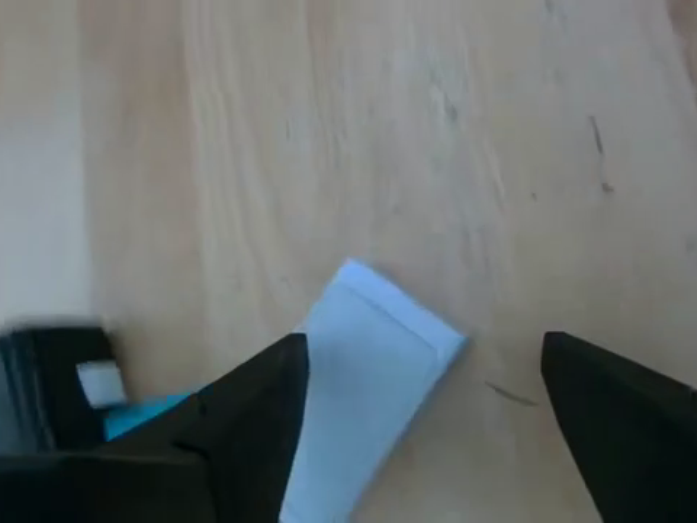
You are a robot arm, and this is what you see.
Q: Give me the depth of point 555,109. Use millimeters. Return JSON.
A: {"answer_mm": 117}
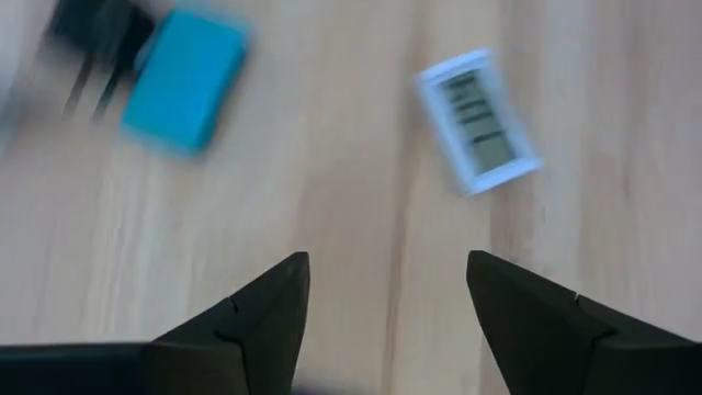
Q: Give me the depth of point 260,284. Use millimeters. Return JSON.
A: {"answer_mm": 82}
